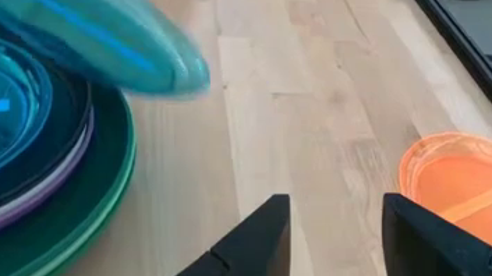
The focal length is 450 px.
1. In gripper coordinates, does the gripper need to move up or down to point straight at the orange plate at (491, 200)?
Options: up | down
down
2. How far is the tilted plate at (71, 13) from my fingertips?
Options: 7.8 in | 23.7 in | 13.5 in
7.8 in
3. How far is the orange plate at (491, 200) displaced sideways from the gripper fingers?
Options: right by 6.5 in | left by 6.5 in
right by 6.5 in
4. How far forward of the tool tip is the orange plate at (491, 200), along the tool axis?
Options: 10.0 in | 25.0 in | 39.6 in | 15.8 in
10.0 in
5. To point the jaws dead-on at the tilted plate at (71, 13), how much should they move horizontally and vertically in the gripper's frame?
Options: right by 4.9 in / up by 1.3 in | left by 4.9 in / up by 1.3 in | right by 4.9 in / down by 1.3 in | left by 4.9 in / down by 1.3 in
left by 4.9 in / up by 1.3 in
